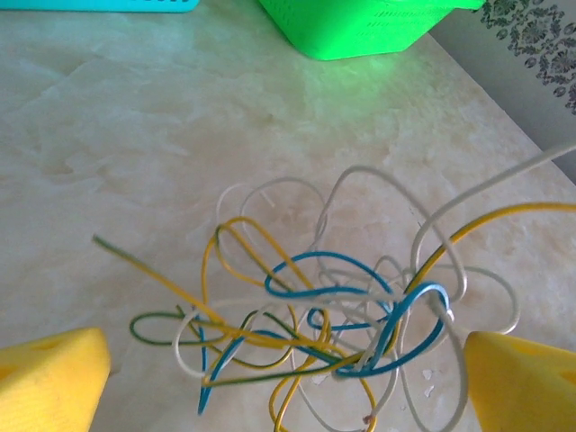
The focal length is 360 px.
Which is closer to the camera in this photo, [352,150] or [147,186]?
[147,186]

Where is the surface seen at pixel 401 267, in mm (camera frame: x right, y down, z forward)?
(90, 37, 266)

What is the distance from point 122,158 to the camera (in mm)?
213

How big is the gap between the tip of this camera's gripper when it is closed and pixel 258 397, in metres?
0.104

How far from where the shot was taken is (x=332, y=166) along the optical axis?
0.288 metres

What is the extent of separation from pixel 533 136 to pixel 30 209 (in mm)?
657

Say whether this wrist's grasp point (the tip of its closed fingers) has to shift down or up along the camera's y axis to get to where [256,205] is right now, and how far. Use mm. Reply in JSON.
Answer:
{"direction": "up", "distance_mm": 43}

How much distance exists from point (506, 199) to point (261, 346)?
331mm

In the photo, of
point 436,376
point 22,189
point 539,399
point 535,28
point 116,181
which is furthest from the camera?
point 535,28

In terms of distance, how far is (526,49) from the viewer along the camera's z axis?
0.516 metres

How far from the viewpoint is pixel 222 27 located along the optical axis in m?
0.316

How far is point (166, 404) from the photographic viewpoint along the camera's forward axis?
16.2cm

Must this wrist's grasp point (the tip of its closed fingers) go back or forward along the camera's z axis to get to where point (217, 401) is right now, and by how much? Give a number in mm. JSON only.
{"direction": "forward", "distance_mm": 78}

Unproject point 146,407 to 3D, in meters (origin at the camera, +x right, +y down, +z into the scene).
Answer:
(-0.061, 0.085, 0.158)

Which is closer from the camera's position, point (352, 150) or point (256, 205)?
point (256, 205)

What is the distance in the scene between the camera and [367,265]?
25.4 cm

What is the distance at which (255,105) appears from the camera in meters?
0.285

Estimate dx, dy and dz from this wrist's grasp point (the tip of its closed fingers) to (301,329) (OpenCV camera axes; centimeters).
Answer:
(1.1, 3.1, 11.5)

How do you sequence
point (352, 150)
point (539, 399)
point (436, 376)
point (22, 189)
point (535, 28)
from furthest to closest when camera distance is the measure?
point (535, 28) → point (352, 150) → point (436, 376) → point (22, 189) → point (539, 399)

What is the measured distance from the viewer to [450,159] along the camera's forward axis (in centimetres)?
37.3

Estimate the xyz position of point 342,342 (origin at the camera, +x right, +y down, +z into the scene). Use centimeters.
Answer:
(3.3, 6.8, 19.5)

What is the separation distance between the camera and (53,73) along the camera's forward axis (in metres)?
0.221

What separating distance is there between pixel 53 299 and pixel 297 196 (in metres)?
0.160

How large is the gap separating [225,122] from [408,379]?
8.47 inches

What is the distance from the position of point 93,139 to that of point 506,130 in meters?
0.496

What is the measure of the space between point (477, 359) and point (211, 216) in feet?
0.543

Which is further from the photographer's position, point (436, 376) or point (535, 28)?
point (535, 28)
